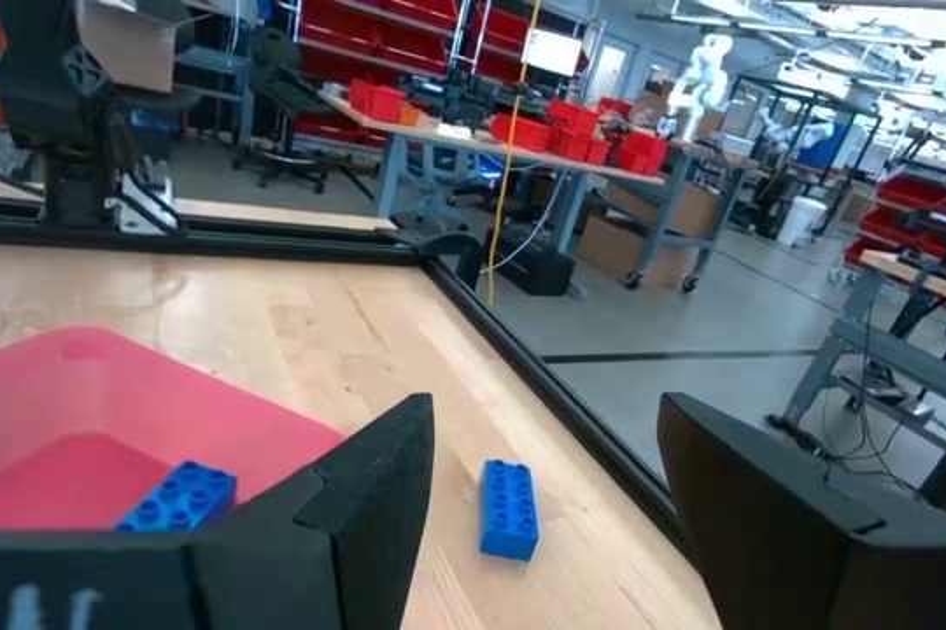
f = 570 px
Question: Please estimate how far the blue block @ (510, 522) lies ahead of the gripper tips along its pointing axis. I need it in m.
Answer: 0.177 m

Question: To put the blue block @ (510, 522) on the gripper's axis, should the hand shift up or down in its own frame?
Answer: down

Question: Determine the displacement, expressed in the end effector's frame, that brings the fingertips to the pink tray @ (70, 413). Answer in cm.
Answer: 25.4 cm to the left, then 11.0 cm down, then 18.8 cm forward

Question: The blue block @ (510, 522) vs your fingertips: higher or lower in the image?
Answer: lower

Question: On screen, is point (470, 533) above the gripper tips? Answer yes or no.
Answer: no

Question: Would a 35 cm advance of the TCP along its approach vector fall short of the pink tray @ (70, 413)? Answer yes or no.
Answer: no

